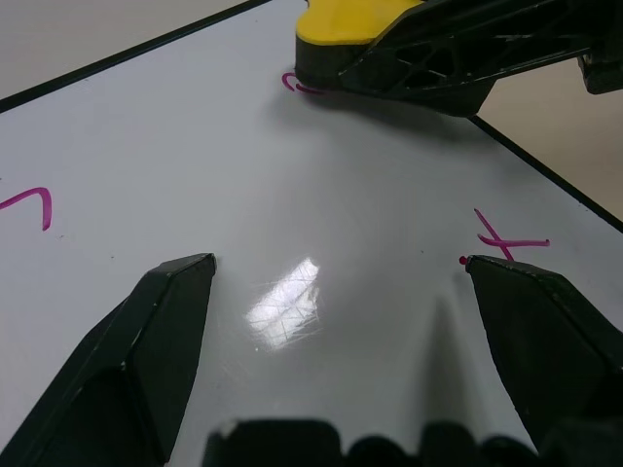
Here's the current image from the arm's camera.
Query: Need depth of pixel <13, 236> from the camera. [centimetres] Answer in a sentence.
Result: Pixel <13, 236> has a depth from the camera of 10.5 cm.
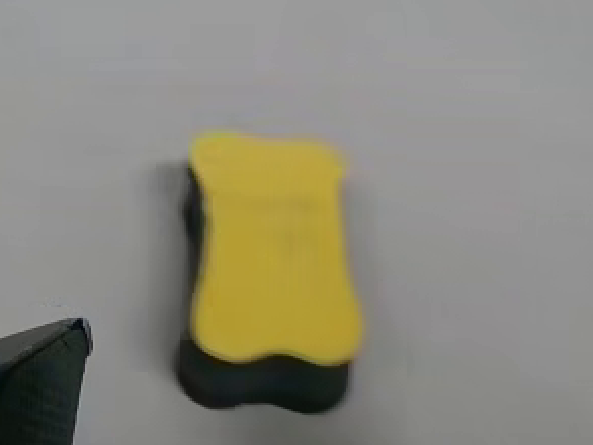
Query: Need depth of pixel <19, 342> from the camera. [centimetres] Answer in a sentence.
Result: Pixel <19, 342> has a depth from the camera of 8.7 cm.
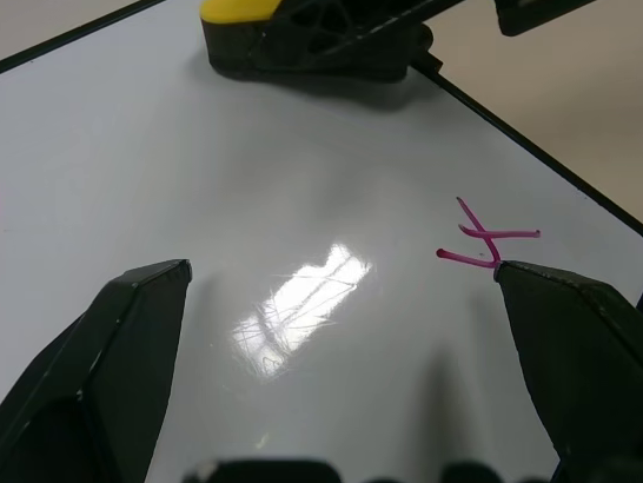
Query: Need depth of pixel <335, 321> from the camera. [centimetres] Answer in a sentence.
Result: Pixel <335, 321> has a depth from the camera of 12.3 cm.
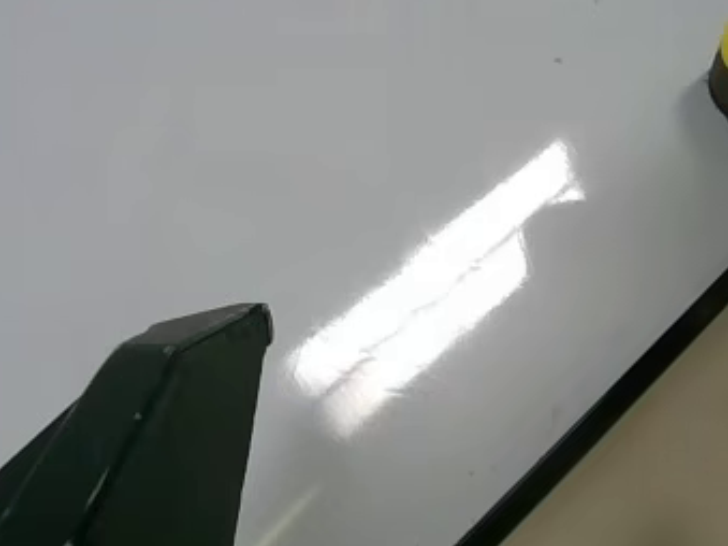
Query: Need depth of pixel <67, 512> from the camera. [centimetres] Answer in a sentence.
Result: Pixel <67, 512> has a depth from the camera of 6.4 cm.
